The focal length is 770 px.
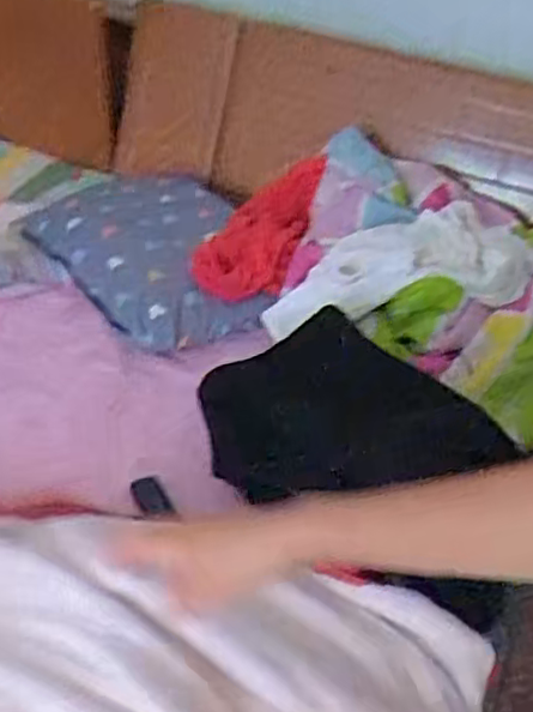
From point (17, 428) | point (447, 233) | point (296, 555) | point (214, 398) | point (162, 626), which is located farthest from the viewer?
point (447, 233)

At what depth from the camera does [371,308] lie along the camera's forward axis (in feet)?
3.847

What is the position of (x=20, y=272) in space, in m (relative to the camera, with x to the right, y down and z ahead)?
(-0.457, -0.151, 1.459)

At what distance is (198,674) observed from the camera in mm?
768

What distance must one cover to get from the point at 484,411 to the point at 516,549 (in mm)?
707

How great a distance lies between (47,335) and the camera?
4.410 feet

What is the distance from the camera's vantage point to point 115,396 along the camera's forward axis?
1248mm

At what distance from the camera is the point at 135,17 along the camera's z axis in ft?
4.824

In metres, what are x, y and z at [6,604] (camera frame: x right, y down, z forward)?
(-0.285, 0.272, 0.812)

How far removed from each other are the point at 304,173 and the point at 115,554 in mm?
861

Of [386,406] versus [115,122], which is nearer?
[386,406]

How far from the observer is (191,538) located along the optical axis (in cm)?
53.0

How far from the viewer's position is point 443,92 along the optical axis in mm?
1458

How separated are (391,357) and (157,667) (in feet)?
1.819

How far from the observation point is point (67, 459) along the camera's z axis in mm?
1178

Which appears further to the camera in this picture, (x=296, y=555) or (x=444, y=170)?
(x=444, y=170)

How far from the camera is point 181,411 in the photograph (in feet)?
4.042

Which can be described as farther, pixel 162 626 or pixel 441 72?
pixel 441 72

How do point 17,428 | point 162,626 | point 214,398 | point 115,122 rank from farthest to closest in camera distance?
point 115,122 → point 17,428 → point 214,398 → point 162,626

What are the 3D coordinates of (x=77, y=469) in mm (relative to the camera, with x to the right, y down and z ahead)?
(-292, 175, 1171)

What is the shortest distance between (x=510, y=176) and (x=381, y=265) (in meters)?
0.432

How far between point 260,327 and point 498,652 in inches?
26.22

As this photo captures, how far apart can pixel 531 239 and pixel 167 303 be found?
2.038 ft
